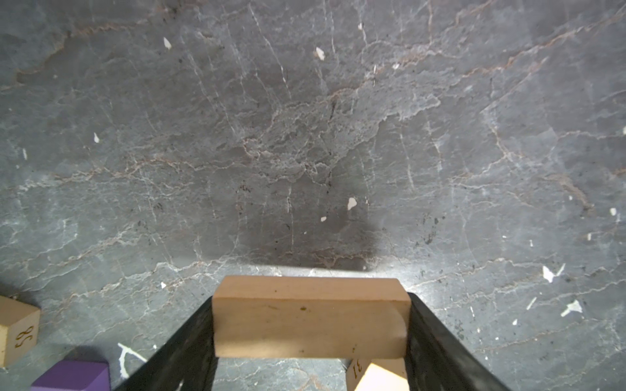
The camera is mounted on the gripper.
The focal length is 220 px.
> Quick question, how long is the plain tan block near (277, 316)?
2.9 inches
